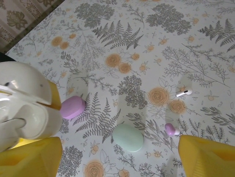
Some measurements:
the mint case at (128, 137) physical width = 58 millimeters
